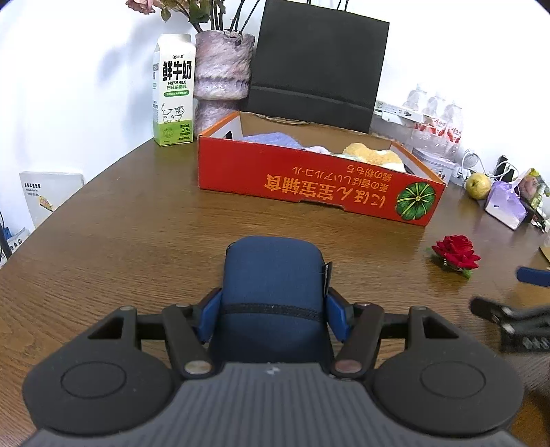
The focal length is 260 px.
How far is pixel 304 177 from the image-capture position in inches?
11.90

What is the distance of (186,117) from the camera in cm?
46.2

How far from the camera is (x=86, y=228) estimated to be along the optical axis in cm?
22.8

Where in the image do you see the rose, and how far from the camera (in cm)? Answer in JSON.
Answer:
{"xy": [455, 254], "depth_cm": 23.2}

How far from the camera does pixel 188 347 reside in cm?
6.8

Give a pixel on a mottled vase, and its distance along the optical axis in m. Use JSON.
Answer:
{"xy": [221, 72], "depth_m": 0.421}

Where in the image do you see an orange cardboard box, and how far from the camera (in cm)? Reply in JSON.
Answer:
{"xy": [309, 185], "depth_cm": 30.8}

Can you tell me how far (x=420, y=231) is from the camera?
1.027 feet

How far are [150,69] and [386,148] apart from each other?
607 mm

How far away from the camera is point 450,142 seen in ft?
1.762

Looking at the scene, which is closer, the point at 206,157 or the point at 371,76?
the point at 206,157

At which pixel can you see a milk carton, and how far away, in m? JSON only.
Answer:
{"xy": [173, 91], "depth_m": 0.414}

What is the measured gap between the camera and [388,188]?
0.298 meters

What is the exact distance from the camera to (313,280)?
149 mm

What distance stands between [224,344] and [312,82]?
488mm

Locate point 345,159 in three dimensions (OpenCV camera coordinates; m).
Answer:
(0.084, -0.082, 0.283)

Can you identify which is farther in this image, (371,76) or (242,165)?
(371,76)

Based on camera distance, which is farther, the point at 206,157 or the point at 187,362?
the point at 206,157

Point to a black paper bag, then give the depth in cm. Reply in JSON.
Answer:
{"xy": [316, 65], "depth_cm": 42.4}

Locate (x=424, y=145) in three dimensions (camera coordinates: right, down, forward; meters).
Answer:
(0.387, -0.217, 0.553)

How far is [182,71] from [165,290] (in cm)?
42.1

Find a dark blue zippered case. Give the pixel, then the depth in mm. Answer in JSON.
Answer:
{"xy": [273, 275], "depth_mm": 147}

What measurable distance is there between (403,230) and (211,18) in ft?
1.655
